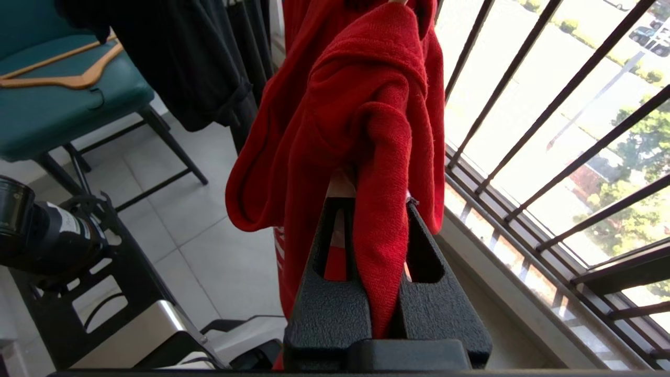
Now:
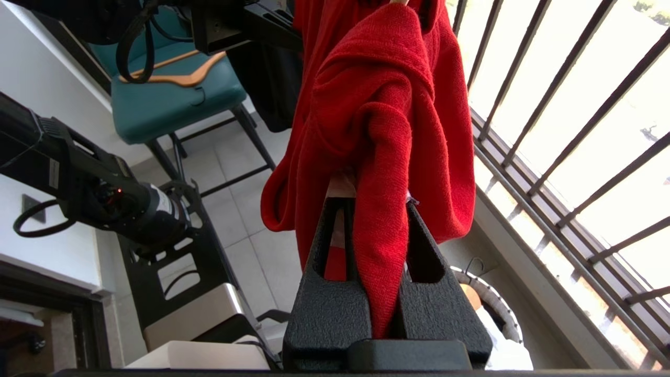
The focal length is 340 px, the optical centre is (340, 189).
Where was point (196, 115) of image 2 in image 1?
[96, 120]
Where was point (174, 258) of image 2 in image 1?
[91, 284]
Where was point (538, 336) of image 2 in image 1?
[471, 295]
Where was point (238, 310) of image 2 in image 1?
[179, 327]
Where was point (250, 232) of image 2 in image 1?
[178, 243]
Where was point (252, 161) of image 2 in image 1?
[169, 166]
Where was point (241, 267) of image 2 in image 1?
[173, 281]
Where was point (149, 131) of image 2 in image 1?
[38, 144]
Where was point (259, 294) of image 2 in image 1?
[198, 305]
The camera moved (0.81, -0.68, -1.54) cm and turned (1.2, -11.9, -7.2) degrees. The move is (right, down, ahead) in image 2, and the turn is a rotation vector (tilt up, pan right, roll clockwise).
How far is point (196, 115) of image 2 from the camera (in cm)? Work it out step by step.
Same point in image 1: (96, 120)
Lens distortion: small
With the camera's turn undone = (96, 120) rotated by (-1.2, 11.9, 7.2) degrees = (199, 112)
Shift in x = 199 - 196 = 3 px, too small to triangulate
Estimated depth ≈ 108.0 cm
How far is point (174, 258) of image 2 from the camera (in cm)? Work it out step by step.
Same point in image 1: (91, 284)
Lens distortion: small
With the camera's turn undone = (91, 284) rotated by (-1.2, 11.9, 7.2) degrees = (177, 256)
Shift in x = 177 - 174 = 3 px, too small to triangulate
Estimated depth ≈ 55.9 cm
